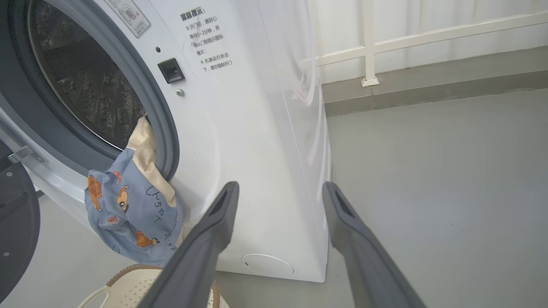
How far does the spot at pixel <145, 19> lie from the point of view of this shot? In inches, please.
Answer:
7.2
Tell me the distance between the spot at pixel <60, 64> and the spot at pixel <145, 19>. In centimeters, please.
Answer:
37.0
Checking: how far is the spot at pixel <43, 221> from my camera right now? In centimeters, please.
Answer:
94.6
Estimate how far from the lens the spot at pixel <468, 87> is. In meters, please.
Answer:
0.762
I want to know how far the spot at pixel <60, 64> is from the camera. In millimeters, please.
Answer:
387
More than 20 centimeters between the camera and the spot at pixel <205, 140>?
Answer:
Yep
